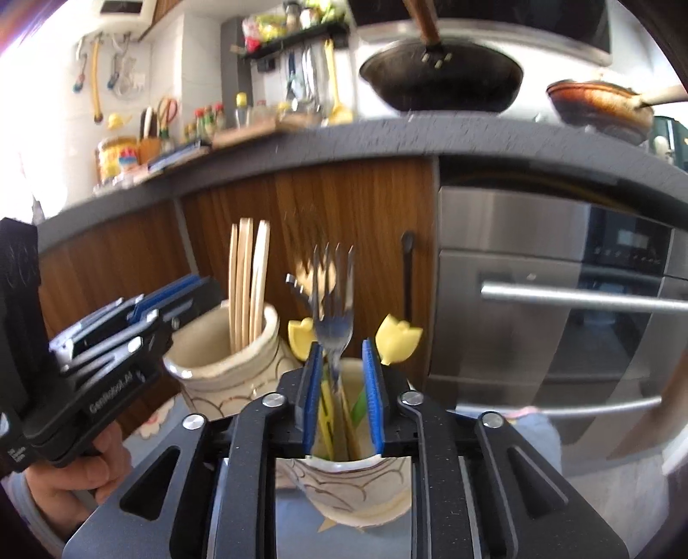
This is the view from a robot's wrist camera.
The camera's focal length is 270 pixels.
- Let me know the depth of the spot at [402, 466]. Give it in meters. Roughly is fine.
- about 0.12 m
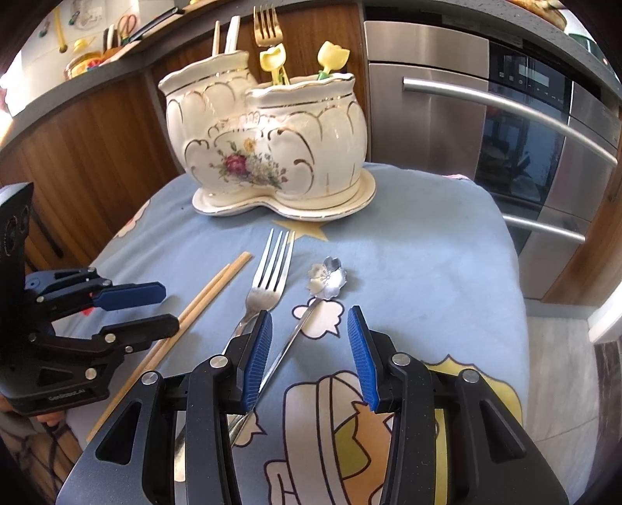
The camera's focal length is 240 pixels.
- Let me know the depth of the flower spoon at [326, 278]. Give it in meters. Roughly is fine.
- about 0.16 m
